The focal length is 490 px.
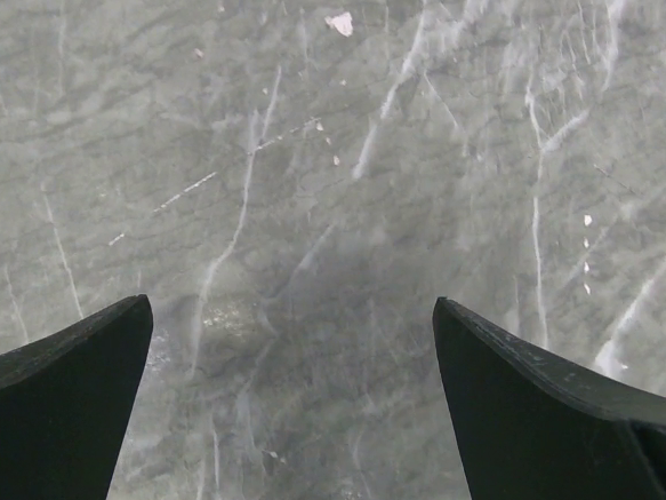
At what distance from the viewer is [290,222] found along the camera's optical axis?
0.20 meters

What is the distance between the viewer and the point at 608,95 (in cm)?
22.5

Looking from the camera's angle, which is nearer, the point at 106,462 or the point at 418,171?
the point at 106,462

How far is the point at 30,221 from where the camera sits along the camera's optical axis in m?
0.19

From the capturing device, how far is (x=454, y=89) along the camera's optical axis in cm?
21.7

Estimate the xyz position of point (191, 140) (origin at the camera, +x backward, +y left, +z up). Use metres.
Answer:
(-0.202, 0.059, 0.045)

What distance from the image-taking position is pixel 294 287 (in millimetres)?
199

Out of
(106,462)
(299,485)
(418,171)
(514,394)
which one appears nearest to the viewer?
(514,394)

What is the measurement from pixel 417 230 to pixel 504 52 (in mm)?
91

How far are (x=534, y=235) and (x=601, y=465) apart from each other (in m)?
0.16

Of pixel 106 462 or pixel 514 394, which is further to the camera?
pixel 106 462

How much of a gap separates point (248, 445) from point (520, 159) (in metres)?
0.16

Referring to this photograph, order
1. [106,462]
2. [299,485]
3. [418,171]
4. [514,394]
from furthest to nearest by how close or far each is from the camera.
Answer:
[418,171], [299,485], [106,462], [514,394]

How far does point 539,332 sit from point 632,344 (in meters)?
0.04

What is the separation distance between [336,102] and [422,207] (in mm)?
58

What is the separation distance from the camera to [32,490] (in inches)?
3.32

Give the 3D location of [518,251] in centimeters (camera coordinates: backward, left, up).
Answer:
(-21.2, -7.8, -0.1)

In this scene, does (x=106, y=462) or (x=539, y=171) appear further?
(x=539, y=171)

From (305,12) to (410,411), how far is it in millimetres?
174

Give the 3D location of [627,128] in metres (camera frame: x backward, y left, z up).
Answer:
(-0.224, -0.131, 0.054)

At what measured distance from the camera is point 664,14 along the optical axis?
0.23 metres

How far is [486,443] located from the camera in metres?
0.11

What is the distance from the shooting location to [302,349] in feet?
0.65
